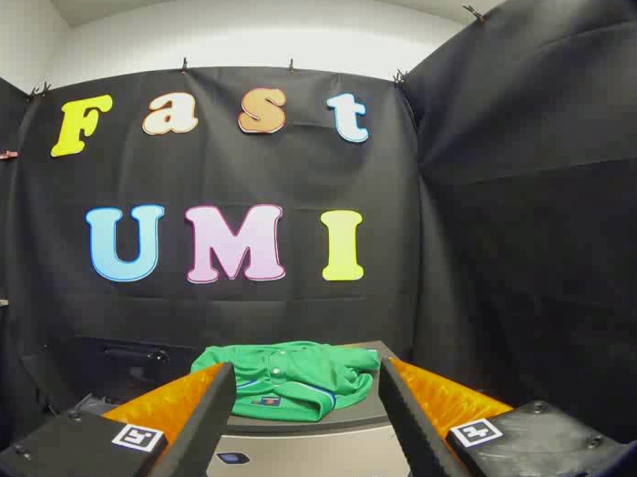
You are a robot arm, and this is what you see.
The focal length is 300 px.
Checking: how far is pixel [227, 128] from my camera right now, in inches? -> 42.3 inches.
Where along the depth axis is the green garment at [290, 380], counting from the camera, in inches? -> 16.6 inches.
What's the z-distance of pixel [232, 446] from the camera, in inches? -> 11.5 inches.
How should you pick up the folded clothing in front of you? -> Close the gripper gently on a thick part of the fabric and lift slowly so that it stays folded.
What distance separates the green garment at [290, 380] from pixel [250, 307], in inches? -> 26.1 inches.
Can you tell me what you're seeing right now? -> A folded green shirt with a collar lies on a surface between two orange gripper fingers, in front of black curtains with colourful letters on them.
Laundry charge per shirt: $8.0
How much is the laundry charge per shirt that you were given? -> The laundry charge is $8.0 per shirt.
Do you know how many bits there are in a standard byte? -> Eight bits
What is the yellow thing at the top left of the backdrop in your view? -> A letter F
